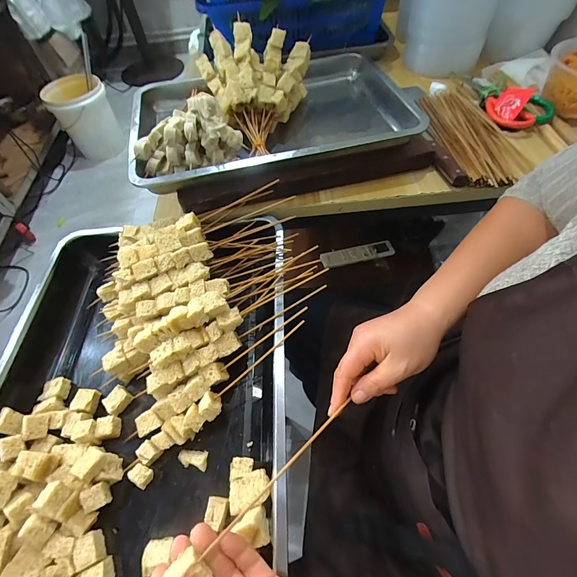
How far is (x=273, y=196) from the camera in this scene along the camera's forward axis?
556 millimetres

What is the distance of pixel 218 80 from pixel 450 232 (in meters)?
0.616

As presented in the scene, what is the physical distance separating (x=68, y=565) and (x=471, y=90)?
1033 mm

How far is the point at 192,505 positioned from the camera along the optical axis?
1.264 feet

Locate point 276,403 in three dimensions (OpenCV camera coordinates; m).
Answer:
(-0.015, 0.145, 0.405)

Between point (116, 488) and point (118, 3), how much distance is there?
2773 millimetres

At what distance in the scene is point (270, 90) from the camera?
54.6 centimetres

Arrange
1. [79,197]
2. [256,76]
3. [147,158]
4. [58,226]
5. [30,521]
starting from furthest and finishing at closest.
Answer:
[79,197], [58,226], [256,76], [147,158], [30,521]

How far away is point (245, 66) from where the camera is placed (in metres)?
0.540

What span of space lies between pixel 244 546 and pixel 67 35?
2.394 metres

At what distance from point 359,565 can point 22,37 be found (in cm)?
233.5

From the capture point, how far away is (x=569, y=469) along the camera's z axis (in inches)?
7.09

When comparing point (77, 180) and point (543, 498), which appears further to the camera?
point (77, 180)

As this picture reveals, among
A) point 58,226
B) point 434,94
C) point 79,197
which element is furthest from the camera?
point 79,197

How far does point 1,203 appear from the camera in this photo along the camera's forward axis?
1361mm

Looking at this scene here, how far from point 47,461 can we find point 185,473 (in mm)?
162

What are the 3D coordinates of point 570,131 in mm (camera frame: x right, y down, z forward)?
(532, -296, 610)

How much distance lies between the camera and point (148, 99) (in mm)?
653

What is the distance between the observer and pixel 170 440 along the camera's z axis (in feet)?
1.302

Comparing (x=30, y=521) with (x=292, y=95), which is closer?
(x=30, y=521)

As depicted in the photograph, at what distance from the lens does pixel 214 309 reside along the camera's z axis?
41.1 cm

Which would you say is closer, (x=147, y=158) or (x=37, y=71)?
(x=147, y=158)

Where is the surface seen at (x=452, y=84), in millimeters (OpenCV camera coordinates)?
(363, -452, 717)
